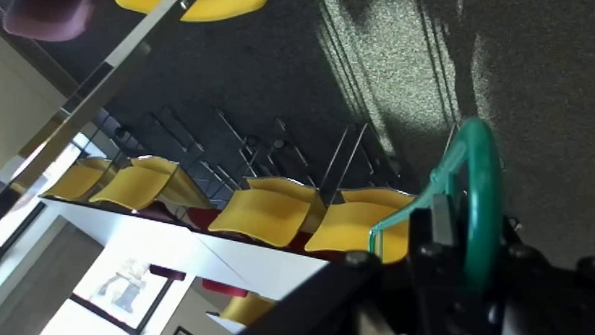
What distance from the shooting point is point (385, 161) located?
8.811 feet

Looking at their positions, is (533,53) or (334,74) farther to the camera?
(334,74)

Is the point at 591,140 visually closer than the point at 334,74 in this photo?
Yes

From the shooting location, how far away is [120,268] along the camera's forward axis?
15.692ft

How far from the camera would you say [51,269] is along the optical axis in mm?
3942

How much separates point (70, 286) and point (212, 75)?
2.26 m

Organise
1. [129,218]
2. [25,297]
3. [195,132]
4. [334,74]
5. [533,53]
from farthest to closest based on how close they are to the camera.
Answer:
[25,297] > [195,132] > [129,218] > [334,74] > [533,53]

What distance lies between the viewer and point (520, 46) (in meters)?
1.71

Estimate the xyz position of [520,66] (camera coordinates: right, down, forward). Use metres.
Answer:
(0.839, -0.381, 1.773)

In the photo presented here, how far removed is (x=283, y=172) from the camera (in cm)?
332.7

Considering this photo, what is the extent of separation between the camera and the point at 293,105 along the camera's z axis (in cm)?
267.1

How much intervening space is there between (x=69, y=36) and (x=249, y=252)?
141.0 cm

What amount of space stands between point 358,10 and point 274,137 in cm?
123.9

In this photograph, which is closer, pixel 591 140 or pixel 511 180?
pixel 591 140

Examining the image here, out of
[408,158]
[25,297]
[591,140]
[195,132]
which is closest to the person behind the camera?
[591,140]

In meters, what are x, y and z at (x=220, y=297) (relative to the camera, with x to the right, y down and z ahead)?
(-0.795, 1.385, 5.392)

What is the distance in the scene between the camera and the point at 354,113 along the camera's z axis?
97.66 inches

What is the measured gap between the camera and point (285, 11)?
6.975 feet

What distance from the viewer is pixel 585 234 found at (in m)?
2.39

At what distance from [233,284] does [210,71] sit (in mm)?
1392

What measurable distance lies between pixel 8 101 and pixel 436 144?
9.971ft

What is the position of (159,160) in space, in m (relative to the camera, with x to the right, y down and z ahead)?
(-0.795, -0.038, 3.010)

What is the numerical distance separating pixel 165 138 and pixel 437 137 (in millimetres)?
2141
